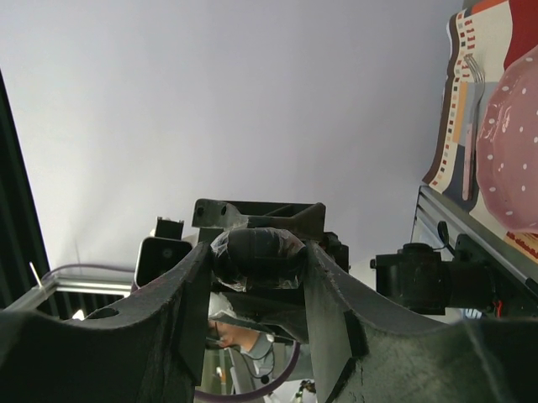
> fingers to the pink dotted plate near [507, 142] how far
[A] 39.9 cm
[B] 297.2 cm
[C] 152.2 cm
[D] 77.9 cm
A
